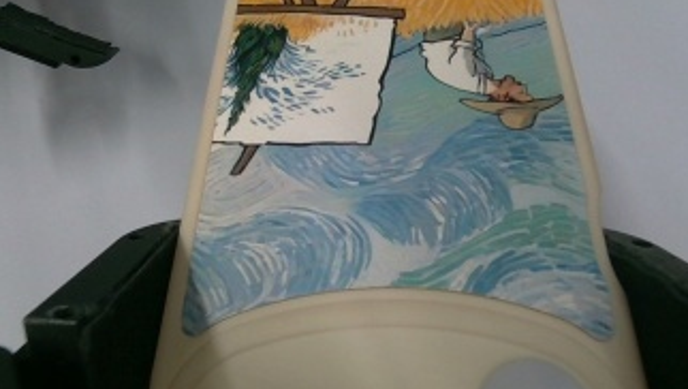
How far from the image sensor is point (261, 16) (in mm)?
120

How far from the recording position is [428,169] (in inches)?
3.66

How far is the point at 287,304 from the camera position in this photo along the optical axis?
3.31 inches

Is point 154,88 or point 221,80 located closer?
point 221,80

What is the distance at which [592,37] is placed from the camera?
202 mm

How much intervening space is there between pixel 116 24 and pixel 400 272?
20.9 cm

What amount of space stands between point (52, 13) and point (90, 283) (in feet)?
0.709

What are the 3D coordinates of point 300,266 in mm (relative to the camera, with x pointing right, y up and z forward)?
(-8, -13, 86)

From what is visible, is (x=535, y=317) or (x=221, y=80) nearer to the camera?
(x=535, y=317)

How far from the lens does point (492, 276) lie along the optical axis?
86 mm

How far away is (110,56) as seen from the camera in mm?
174

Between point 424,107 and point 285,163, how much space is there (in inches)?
1.25

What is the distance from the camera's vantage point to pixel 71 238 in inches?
7.15

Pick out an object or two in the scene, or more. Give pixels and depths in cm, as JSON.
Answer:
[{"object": "case", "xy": [394, 167], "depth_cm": 9.4}]

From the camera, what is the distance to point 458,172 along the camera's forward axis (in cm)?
9.2

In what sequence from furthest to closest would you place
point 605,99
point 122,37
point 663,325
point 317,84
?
point 122,37 > point 605,99 > point 317,84 > point 663,325

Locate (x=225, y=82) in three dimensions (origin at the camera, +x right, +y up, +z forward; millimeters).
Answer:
(-28, 26, 109)

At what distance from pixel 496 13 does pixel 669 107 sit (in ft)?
0.386
